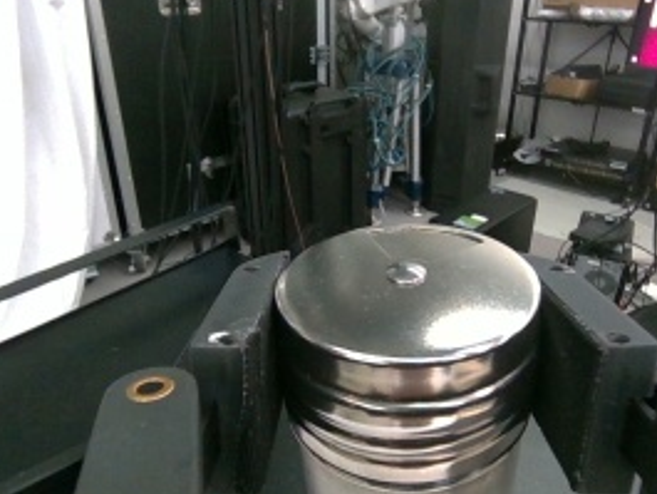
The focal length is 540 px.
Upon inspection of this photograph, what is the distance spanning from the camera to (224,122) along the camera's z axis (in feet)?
6.869

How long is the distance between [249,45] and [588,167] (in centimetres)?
202.6

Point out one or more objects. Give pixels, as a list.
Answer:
- shiny metal canister (407,341)

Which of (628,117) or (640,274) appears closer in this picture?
(640,274)

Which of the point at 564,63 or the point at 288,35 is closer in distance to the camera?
the point at 288,35

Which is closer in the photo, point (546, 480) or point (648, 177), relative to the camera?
point (546, 480)

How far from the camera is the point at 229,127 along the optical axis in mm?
2115

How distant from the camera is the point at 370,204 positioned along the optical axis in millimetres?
2373

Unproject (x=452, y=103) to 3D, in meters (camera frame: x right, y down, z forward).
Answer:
(0.522, -0.602, 2.259)

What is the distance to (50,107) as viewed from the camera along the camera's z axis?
5.246 feet

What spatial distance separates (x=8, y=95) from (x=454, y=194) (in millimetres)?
1691

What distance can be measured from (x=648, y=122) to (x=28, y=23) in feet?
7.939

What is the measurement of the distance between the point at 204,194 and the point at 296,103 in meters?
0.510

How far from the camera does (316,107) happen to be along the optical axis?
189.9 centimetres

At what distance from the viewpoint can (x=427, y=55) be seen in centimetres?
228.8

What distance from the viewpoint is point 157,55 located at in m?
1.846

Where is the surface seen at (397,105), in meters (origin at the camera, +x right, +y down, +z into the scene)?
(0.290, -0.584, 2.239)

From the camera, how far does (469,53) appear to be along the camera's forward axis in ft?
7.070
